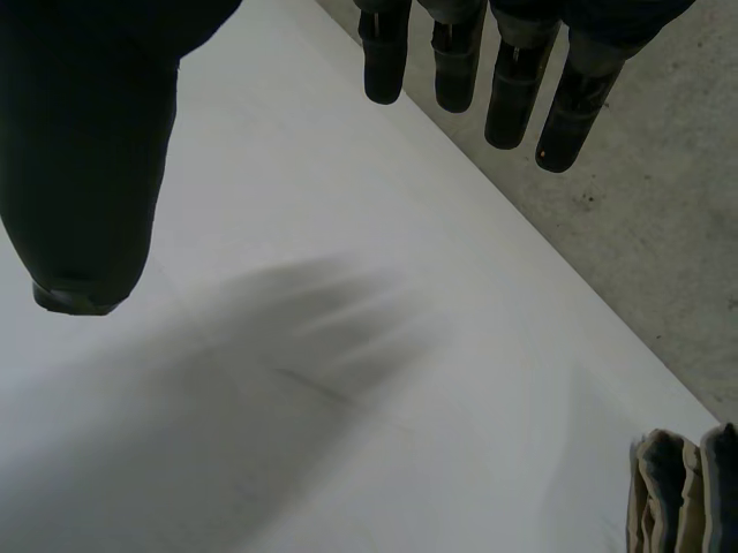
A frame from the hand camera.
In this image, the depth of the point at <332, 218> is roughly 327 millimeters.
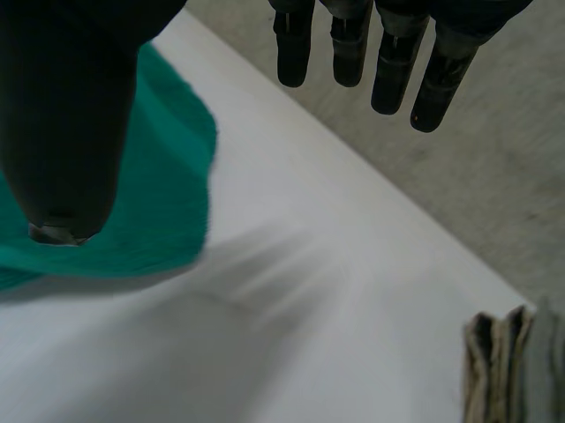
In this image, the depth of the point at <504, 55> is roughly 532 millimeters.
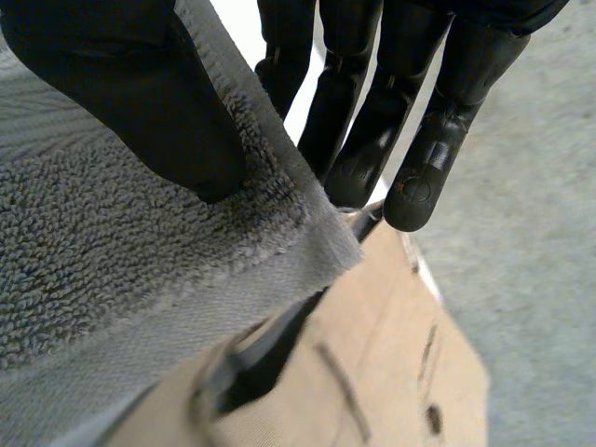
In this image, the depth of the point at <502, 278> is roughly 513 millimeters.
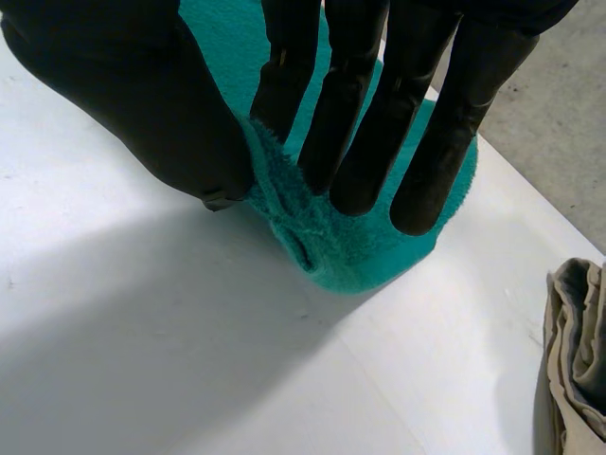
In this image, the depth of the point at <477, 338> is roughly 231 millimeters.
